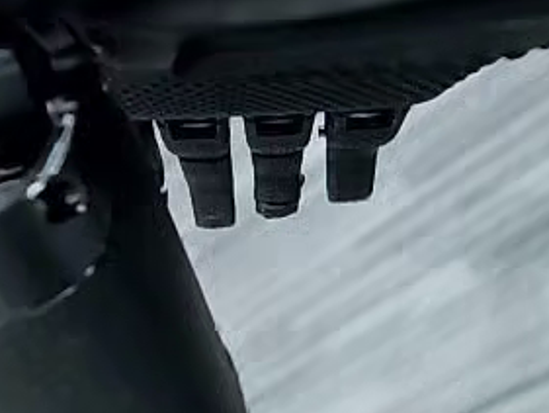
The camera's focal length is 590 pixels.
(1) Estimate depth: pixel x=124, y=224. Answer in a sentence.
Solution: The depth is 6.7 centimeters.
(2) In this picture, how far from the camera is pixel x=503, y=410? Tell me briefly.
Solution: About 57.7 centimeters from the camera.
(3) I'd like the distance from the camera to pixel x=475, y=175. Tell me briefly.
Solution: Maybe 62.0 centimeters.
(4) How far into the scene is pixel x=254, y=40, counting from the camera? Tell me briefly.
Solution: Roughly 6.4 centimeters.
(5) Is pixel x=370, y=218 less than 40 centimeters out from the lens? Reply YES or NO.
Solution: NO
